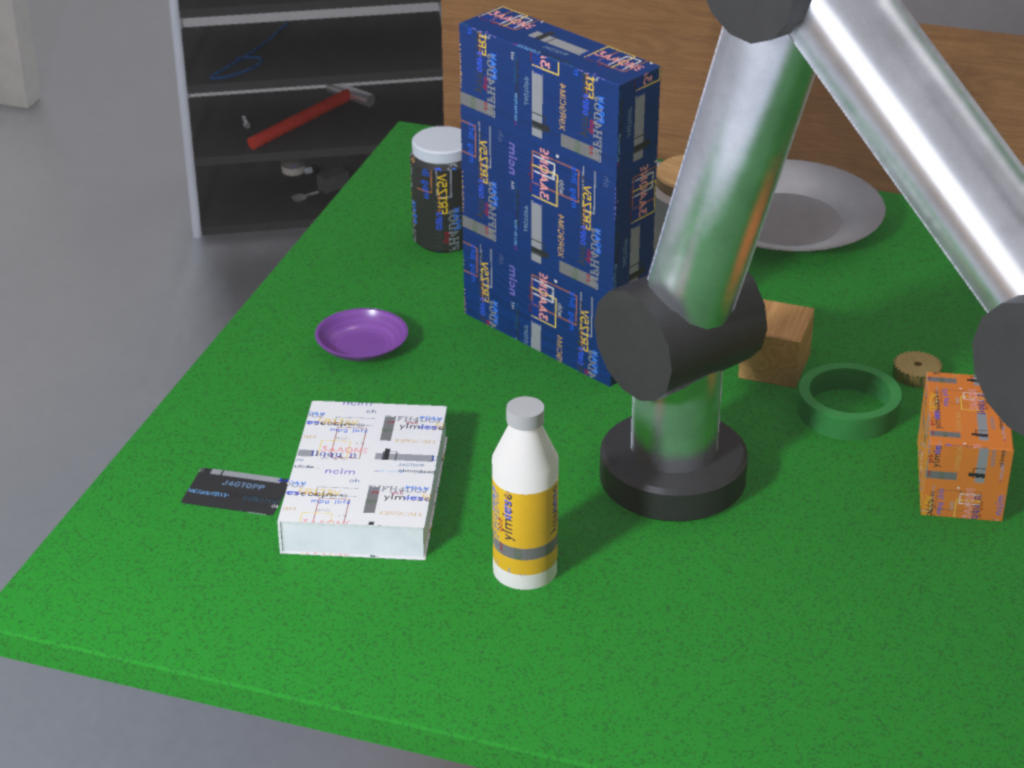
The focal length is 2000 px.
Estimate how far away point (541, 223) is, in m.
1.89
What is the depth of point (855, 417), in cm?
183.4
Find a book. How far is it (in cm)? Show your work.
Location: (364, 481)
Edge pixels: (290, 476), (438, 483)
Span in pixels = √((438 − 290)² + (483 − 476)²) = 148 px
Actual span ≈ 12.9 cm
Depth = focal length × actual span / span in pixels = 2000 × 12.9 / 148 = 174.3 cm
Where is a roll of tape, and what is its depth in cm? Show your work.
Location: (844, 420)
Edge pixels: (798, 395), (899, 407)
Span in pixels = √((899 − 798)² + (407 − 395)²) = 102 px
Actual span ≈ 9.3 cm
Depth = focal length × actual span / span in pixels = 2000 × 9.3 / 102 = 182.4 cm
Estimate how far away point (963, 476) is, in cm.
172.1
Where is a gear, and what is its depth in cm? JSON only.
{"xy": [915, 368], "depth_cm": 192.2}
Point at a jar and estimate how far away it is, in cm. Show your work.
Location: (437, 189)
Edge pixels: (435, 127), (437, 252)
Span in pixels = √((437 − 435)² + (252 − 127)²) = 125 px
Actual span ≈ 13.2 cm
Depth = focal length × actual span / span in pixels = 2000 × 13.2 / 125 = 211.2 cm
